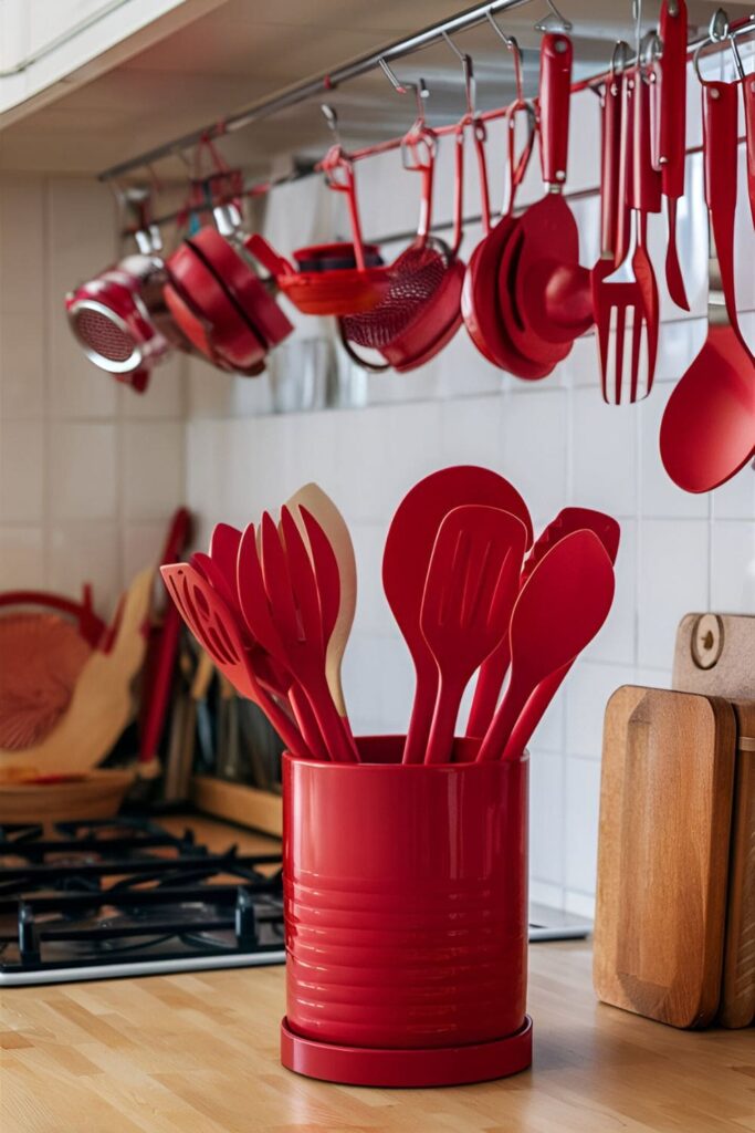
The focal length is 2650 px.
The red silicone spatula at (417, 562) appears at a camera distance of 1.38m.
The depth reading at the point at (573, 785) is 1.78m.
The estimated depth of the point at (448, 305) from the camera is 1.70m.
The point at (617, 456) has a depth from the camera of 1.73m.
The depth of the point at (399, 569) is 1.37m.
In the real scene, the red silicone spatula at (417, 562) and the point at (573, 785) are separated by 0.44m, point to point.
